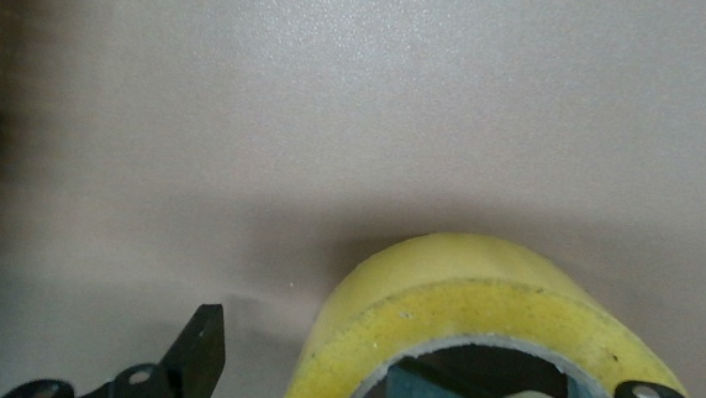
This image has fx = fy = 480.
(1) Find the offset of the tape from the fingertip point, expressed in the gripper frame. Report lengths in cm.
Solution: right 3.2 cm, up 3.3 cm, back 5.0 cm
